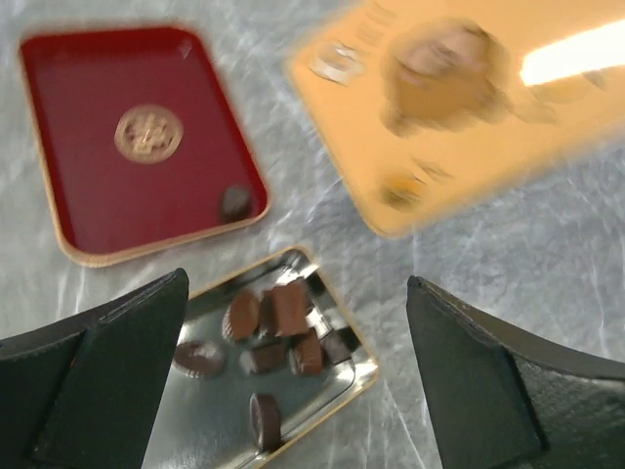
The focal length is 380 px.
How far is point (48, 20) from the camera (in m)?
0.376
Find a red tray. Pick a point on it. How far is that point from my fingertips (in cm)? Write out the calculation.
Where the fingertips would meet: at (295, 282), depth ≈ 14.9 cm
Red tray: at (135, 185), depth ≈ 32.7 cm
Ahead = object depth - fingertip depth = 32.7 - 14.9 = 17.8 cm
Right of the fingertips ≈ -14.5 cm
Down from the fingertips ≈ -6.2 cm
Straight-line distance = √(ahead² + right² + down²) = √(17.8² + (-14.5)² + (-6.2)²) = 23.8 cm
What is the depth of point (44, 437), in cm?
7.2
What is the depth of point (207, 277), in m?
0.315
